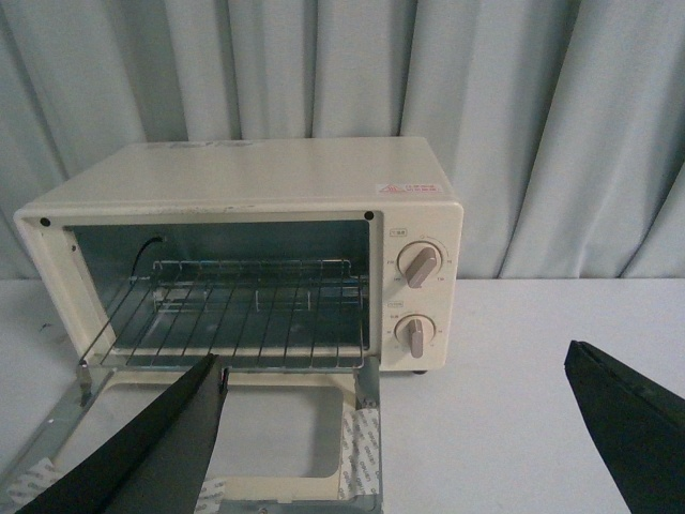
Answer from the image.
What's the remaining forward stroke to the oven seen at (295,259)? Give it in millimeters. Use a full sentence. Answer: Projected onto the approach axis, the distance from the fingertips to the oven seen at (295,259) comes to 393 millimeters.
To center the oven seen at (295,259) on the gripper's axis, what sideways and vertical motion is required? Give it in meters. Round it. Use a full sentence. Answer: The sideways and vertical offset from the gripper's axis to the oven seen at (295,259) is 0.07 meters left and 0.20 meters down.
